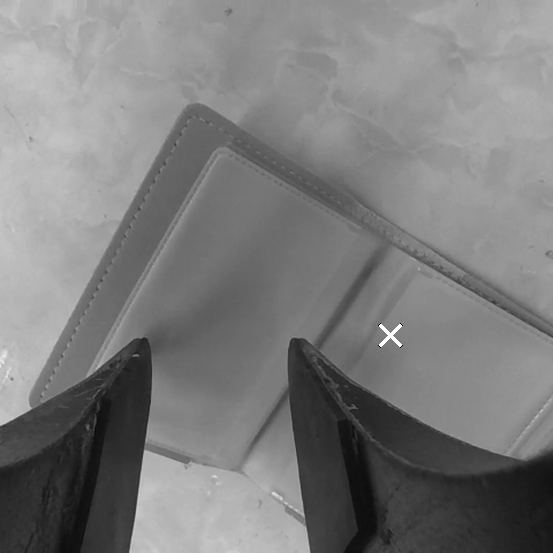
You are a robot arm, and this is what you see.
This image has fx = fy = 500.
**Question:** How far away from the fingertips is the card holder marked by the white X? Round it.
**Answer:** 2 inches.

